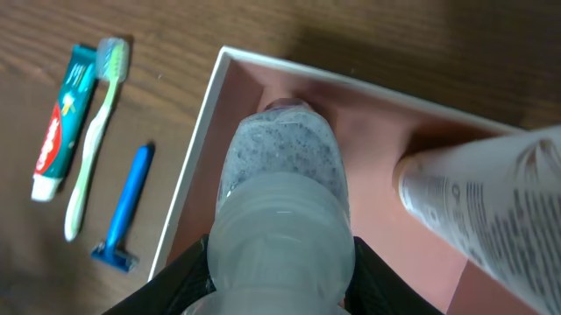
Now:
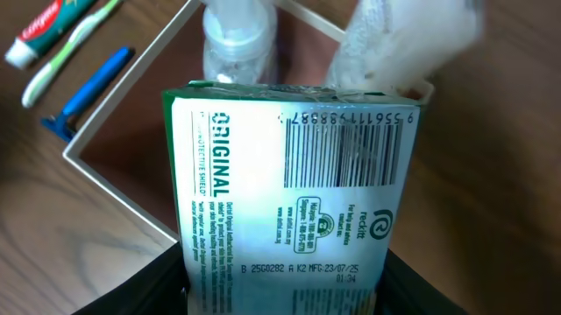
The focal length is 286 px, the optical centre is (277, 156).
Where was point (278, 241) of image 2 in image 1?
out of view
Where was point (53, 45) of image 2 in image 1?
[70, 162]
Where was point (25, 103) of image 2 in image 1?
[69, 237]
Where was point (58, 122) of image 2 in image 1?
[107, 251]
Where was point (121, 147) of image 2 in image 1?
hidden
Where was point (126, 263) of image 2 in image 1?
out of view
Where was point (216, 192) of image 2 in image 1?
out of view
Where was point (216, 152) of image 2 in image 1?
out of view
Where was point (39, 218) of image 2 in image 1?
out of view
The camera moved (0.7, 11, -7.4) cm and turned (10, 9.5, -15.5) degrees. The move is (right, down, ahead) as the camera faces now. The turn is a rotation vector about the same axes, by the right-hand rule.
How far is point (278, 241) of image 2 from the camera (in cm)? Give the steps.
In image 1: out of view, so can't triangulate
Depth by eye ≈ 6.7 cm
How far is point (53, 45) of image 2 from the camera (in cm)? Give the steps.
In image 1: (70, 162)
Lens distortion: small
Without the rotation = (70, 162) rotated by (-10, -9.5, 15.5) degrees = (-13, 145)
Disparity in y = 145 - 45 = 100 px
Pixels from centre = 145 - 156 = -11 px
Depth = (focal length × move down - pixels from centre × move ahead) / disparity = (286 × 11 - (-11) × (-7.4)) / 100 = (3146 - 81.4) / 100 = 3064.6 / 100 = 30.6 cm
